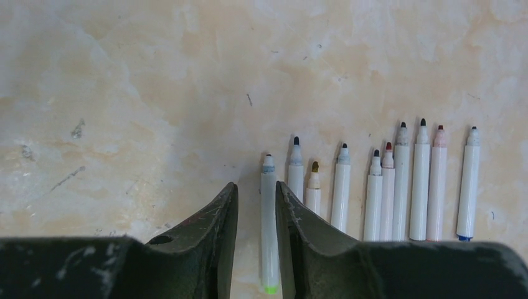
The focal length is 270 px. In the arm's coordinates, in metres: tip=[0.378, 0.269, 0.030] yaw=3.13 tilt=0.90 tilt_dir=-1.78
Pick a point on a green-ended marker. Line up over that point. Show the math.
Green-ended marker: pixel (268, 230)
Spot straight below the gripper: (252, 185)
Gap right in the picture ≈ 0.010 m
Gap up in the picture ≈ -0.027 m
Picture right, in the arm's axes = (cos(yaw), sin(yaw)) = (cos(3.13), sin(3.13)) = (-1.000, 0.012)
Picture up, in the arm's axes = (-sin(yaw), cos(yaw)) = (-0.012, -1.000)
Move = gap right * picture right + gap up * picture up = 0.010 * (-1.000, 0.012) + (-0.027) * (-0.012, -1.000) = (-0.010, 0.027) m
Target = tip + move = (0.378, 0.269) + (-0.010, 0.027) = (0.368, 0.296) m
Length of the move = sqrt((-0.010)^2 + 0.027^2) = 0.029 m
Lined up before moving (within 0.02 m)? 0.029 >= 0.02, so no
